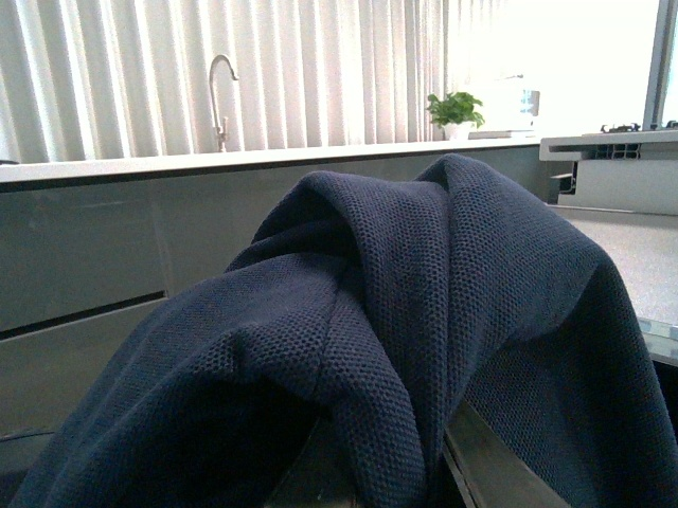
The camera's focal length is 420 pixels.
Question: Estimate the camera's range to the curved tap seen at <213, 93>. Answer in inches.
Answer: around 68.0 inches

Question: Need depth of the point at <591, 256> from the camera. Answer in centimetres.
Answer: around 9.5 centimetres

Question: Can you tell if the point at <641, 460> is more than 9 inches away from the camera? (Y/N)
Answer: N

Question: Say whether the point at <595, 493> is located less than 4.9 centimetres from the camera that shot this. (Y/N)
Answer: N

